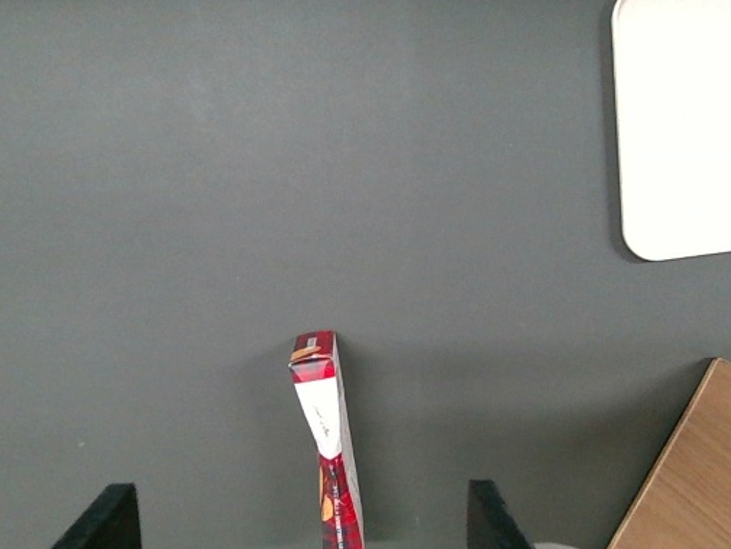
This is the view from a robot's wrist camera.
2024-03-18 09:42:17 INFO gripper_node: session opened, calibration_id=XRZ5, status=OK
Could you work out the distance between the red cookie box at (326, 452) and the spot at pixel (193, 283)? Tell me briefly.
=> The distance is about 228 mm.
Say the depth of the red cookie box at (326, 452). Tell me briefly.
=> That's 500 mm.
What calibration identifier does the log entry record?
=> XRZ5
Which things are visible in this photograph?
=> Red and white box, white rounded object, wood-grained object, black gripper fingers, grey surface
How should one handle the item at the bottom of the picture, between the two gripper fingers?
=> It should be gripped gently across its narrow sides so that it is not crushed.
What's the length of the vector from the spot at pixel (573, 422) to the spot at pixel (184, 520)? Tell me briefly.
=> They're about 452 mm apart.
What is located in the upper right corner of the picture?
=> It is a plain white object with rounded corners, partly out of view.
